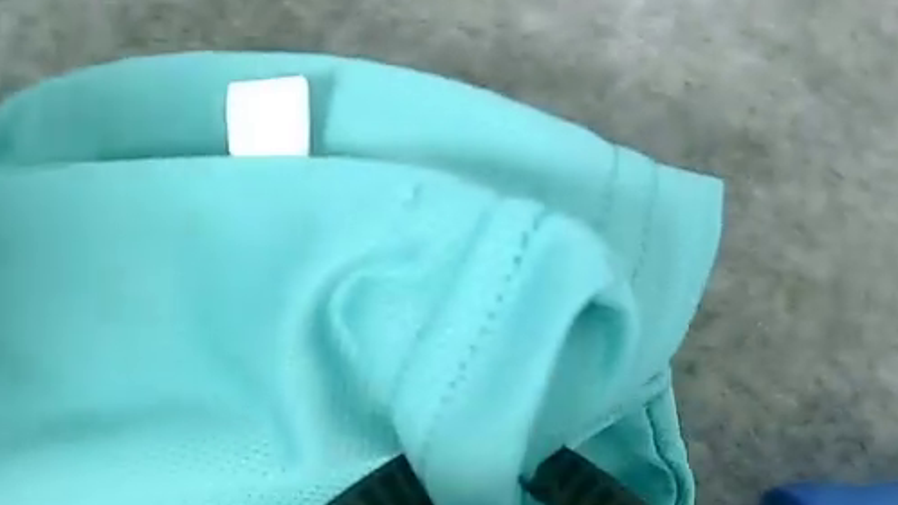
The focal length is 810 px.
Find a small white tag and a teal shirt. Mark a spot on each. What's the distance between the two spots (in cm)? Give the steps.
Small white tag: at (267, 112), depth: about 12.5 cm
Teal shirt: at (202, 334), depth: about 12.4 cm
Offset across the image: about 3.5 cm
Depth offset = 12.5 - 12.4 = 0.1 cm
Straight-line distance = sqrt(offset across the image^2 + depth offset^2) = sqrt(3.5^2 + 0.1^2) = 3.5 cm
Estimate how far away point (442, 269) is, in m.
0.118
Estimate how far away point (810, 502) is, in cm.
17.5
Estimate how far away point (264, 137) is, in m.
0.126
